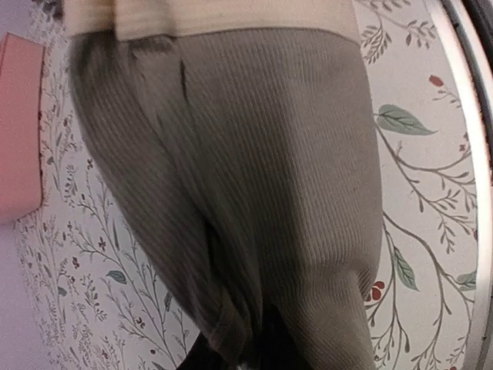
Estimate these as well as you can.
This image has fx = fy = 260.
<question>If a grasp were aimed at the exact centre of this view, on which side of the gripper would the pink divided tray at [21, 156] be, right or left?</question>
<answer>Left</answer>
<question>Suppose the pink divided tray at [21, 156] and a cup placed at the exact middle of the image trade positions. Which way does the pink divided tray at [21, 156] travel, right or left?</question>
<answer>Right</answer>
